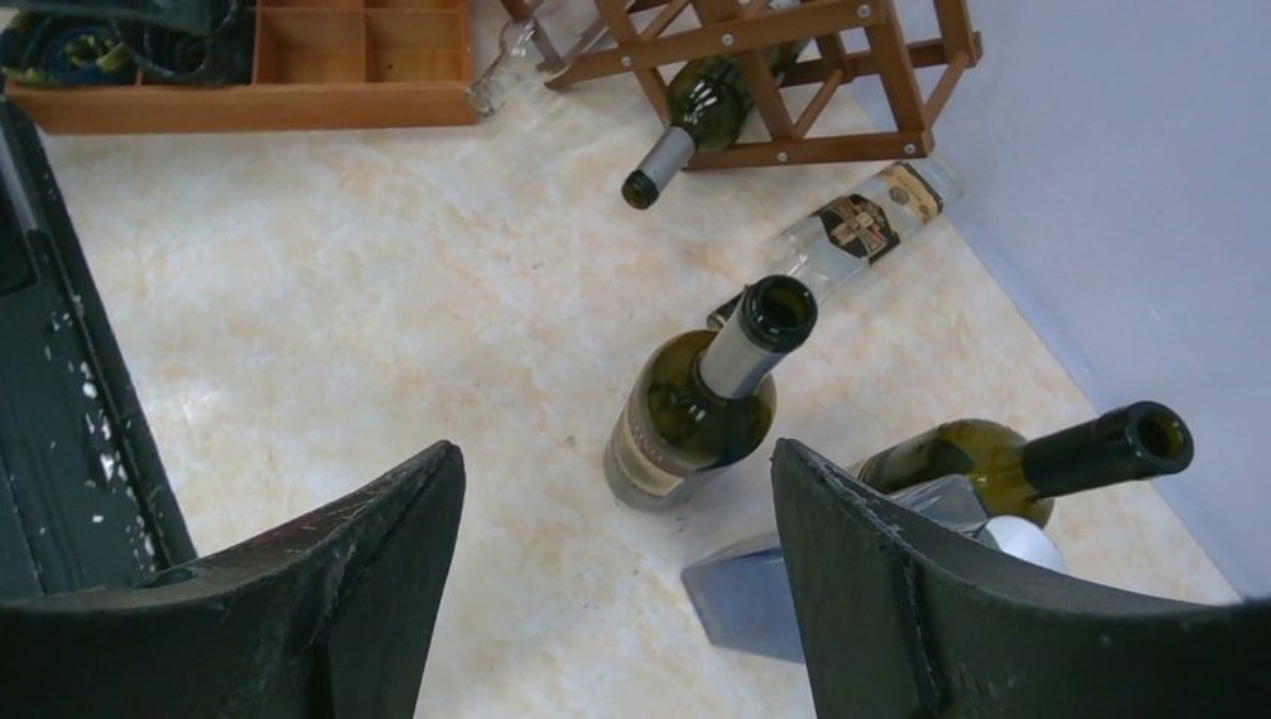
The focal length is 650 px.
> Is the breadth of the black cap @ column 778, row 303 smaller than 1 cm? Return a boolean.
false
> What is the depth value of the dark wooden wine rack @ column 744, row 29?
45.3 cm
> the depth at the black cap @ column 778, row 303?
24.7 cm
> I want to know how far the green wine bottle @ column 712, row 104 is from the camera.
51.9 cm
